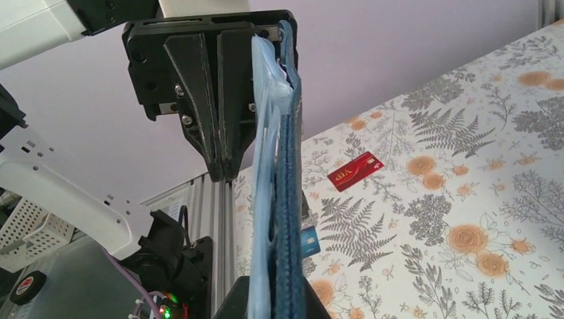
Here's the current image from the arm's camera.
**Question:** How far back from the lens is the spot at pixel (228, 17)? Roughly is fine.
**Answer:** About 19 centimetres.

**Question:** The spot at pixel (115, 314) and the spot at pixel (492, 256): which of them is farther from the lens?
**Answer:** The spot at pixel (115, 314).

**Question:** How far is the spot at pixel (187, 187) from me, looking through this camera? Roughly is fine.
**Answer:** About 79 centimetres.

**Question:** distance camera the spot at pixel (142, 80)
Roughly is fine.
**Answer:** About 20 centimetres.

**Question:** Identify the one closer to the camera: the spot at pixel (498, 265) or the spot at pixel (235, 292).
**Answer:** The spot at pixel (235, 292).

